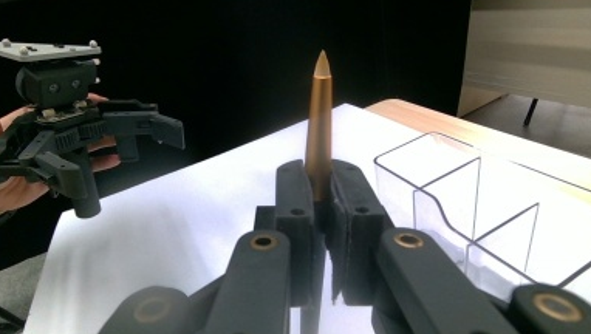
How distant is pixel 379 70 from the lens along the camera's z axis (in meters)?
1.378

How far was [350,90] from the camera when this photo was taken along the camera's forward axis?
129.9cm

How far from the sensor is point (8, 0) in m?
0.796

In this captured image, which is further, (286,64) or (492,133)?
(286,64)

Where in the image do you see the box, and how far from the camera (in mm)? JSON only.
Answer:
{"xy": [492, 207], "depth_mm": 235}

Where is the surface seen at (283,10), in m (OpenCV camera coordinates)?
(-0.038, -0.506, 1.079)

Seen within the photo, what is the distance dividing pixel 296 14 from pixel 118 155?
0.937 metres

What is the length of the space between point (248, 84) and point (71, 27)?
1.664 feet

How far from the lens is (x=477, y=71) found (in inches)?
58.36

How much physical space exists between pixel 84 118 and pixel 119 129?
30mm

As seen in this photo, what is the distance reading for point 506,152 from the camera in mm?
421

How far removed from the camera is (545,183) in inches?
7.70

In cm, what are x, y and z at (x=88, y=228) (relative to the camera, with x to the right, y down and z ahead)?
(-27.2, 8.0, 43.2)

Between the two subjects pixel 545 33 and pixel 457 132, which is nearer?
pixel 457 132

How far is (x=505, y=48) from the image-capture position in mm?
1341

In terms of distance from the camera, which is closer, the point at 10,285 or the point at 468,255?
the point at 468,255

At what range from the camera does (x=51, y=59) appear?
26.6 centimetres

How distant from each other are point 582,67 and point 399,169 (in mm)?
1316
